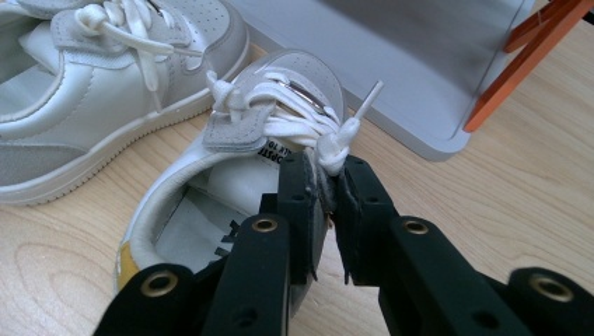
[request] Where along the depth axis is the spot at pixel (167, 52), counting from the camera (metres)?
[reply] 0.137 metres
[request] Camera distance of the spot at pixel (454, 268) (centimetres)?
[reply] 5.6 centimetres
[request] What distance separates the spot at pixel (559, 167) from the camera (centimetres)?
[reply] 22.6 centimetres
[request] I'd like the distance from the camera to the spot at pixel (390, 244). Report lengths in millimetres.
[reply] 70 millimetres
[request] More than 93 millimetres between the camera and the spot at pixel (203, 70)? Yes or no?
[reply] yes
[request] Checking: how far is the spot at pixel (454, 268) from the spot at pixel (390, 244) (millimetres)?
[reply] 16 millimetres
